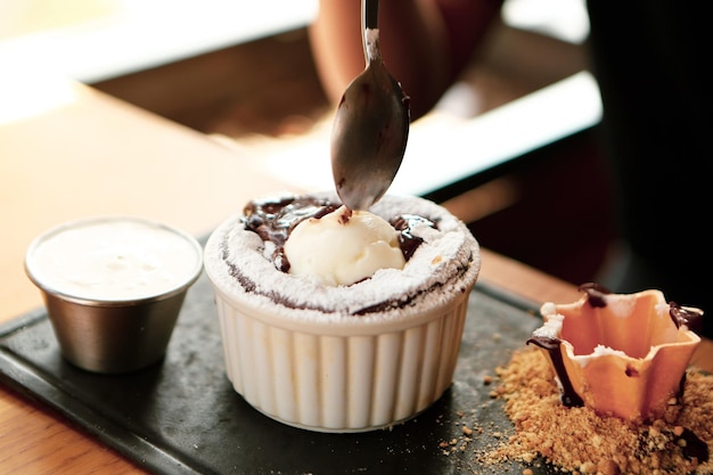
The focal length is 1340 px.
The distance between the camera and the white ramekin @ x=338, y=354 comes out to 45 centimeters.
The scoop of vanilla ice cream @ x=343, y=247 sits 45 centimeters from the camera.
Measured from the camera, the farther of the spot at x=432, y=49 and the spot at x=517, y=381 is the spot at x=432, y=49.
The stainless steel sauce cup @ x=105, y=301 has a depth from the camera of 46 centimeters.
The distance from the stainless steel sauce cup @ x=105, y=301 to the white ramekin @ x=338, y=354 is 8 centimeters.
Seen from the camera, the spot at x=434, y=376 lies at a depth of 47 centimeters.
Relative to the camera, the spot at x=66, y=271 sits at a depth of 48 centimeters.
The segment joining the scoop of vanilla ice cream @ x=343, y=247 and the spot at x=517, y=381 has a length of 9 centimeters.
